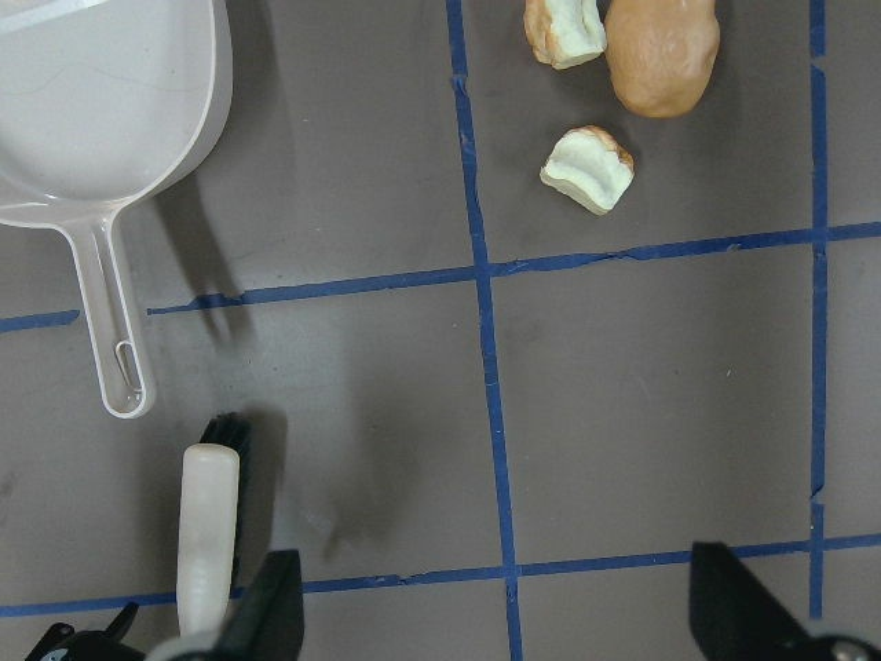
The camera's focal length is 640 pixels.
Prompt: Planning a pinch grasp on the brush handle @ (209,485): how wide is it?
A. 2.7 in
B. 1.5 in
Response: B

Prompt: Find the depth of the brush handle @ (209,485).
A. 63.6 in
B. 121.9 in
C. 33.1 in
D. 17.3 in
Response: D

